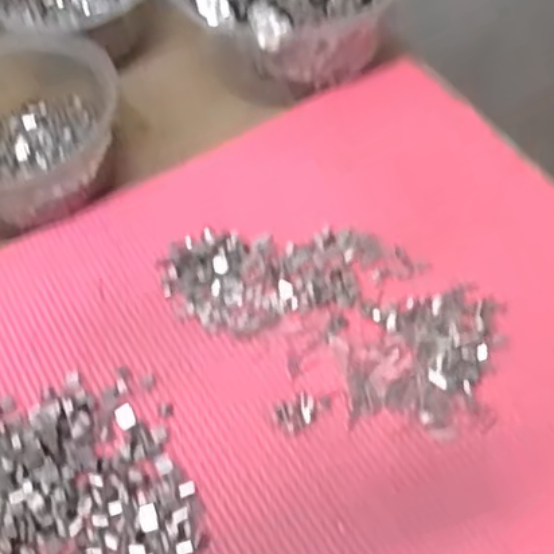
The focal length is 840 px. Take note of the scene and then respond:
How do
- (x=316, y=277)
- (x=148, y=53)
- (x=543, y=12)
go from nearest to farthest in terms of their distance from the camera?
(x=316, y=277) < (x=148, y=53) < (x=543, y=12)

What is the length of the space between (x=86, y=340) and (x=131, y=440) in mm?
60

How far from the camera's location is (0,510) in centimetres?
34.6

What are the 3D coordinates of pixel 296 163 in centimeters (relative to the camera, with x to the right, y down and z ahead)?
(1.0, -6.1, 45.1)

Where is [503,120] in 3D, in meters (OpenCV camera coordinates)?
(0.302, -0.209, 1.117)

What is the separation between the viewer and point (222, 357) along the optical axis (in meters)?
0.388

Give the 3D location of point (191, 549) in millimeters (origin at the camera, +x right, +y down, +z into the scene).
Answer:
(-34, 107, 334)

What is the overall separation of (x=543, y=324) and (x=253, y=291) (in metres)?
0.135

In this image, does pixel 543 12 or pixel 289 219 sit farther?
pixel 543 12

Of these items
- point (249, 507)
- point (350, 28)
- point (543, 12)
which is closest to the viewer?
point (249, 507)

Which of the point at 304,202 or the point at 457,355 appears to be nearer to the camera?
the point at 457,355

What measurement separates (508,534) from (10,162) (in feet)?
1.075

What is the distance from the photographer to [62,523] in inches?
13.47

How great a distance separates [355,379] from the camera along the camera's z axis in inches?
14.76

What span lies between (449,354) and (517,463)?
54 millimetres

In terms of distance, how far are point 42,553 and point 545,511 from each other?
0.200 m

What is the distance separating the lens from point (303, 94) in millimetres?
492

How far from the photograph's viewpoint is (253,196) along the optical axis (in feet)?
1.446

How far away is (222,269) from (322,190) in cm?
7.0

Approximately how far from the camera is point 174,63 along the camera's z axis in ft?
1.758

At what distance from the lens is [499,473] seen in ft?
1.134

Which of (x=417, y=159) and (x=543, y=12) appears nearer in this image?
(x=417, y=159)

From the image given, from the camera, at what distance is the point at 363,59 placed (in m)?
0.488
